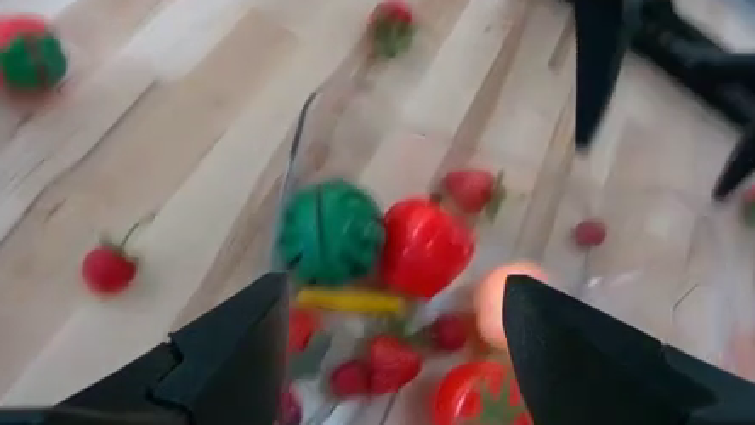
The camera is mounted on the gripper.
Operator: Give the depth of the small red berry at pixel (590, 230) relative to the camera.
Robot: around 41.0 centimeters
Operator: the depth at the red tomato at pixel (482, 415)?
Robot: around 28.3 centimeters
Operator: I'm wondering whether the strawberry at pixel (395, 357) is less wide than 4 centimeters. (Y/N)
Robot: Y
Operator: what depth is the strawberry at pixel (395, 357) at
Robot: around 30.2 centimeters
